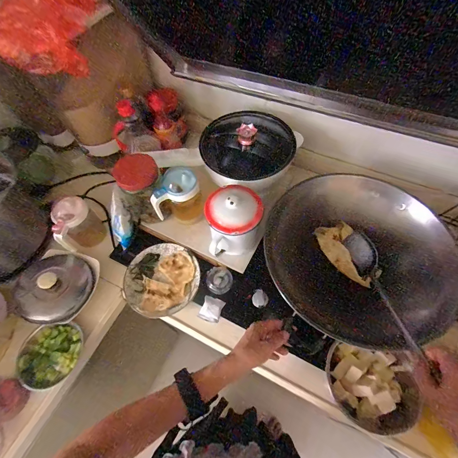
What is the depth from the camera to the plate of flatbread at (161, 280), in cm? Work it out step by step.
Edges: (122, 280), (199, 280)
Physical size across the line of sight ≈ 18.6 cm
Size in the image = 199 − 122 = 77 px
Focal length ≈ 280 px
Depth = focal length × physical size ÷ size in the image = 280 × 18.6 ÷ 77 = 67.6 cm
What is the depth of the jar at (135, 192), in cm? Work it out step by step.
Edges: (138, 153), (138, 220)
Physical size across the line of sight ≈ 16.0 cm
Size in the image = 220 − 153 = 67 px
Depth = focal length × physical size ÷ size in the image = 280 × 16.0 ÷ 67 = 66.9 cm
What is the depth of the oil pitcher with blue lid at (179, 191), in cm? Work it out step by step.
Edges: (181, 166), (181, 221)
Physical size across the line of sight ≈ 13.1 cm
Size in the image = 221 − 166 = 55 px
Depth = focal length × physical size ÷ size in the image = 280 × 13.1 ÷ 55 = 66.7 cm
